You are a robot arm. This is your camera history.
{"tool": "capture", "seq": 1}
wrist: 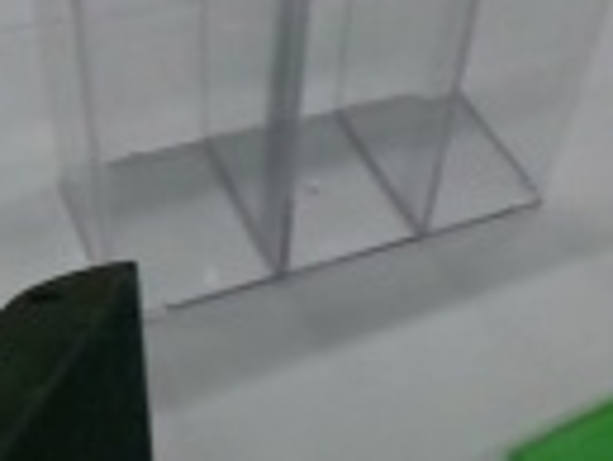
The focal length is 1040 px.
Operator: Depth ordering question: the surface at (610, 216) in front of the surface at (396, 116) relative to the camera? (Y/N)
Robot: N.
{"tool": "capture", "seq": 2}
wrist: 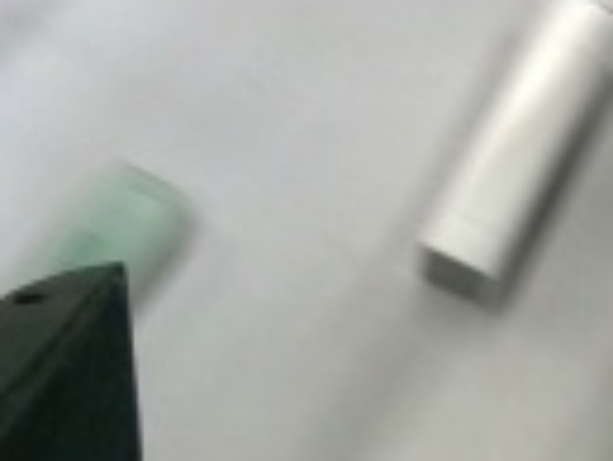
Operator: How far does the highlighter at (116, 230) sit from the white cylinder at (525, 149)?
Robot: Around 101 mm.
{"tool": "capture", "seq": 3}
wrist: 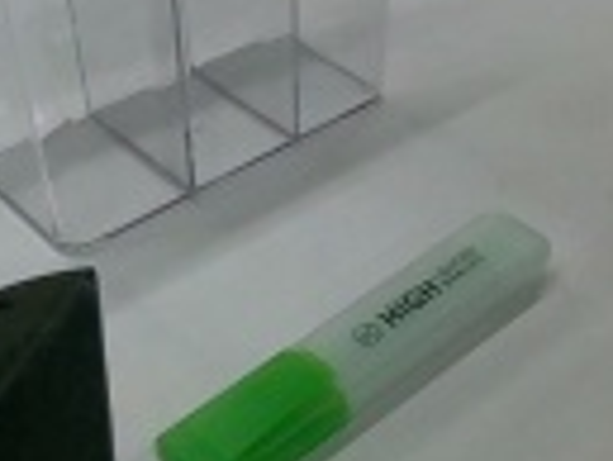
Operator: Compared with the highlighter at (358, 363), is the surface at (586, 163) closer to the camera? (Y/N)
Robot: N.
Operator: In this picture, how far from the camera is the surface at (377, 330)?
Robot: Roughly 257 mm from the viewpoint.
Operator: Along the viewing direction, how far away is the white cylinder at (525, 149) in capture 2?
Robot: 252 mm, roughly.
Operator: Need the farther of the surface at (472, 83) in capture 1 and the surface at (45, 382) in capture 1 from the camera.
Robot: The surface at (472, 83) in capture 1.
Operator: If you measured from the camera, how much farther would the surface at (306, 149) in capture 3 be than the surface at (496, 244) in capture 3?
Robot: 60 mm, approximately.
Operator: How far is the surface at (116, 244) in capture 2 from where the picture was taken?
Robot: 250 mm, roughly.
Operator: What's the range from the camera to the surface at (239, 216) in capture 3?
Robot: It's roughly 315 mm from the lens.
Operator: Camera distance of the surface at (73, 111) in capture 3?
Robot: Depth: 276 mm.
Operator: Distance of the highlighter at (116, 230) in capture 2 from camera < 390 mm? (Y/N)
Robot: Y.
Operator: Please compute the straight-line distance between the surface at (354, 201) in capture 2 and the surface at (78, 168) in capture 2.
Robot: Roughly 72 mm.
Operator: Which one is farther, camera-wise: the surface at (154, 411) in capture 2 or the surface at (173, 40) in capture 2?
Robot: I think the surface at (173, 40) in capture 2.
